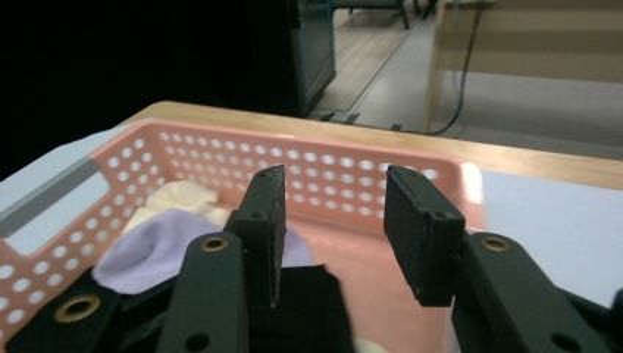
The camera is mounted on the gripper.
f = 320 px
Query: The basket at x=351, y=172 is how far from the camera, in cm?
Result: Around 24.7 centimetres
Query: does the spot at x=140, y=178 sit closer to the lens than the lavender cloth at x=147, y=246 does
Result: No
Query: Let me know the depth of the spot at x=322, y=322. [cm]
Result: Around 21.2 centimetres
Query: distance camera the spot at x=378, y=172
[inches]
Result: Around 9.3 inches
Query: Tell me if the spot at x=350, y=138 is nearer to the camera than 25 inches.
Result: Yes
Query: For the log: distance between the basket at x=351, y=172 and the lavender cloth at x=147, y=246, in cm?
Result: Around 17.5 centimetres
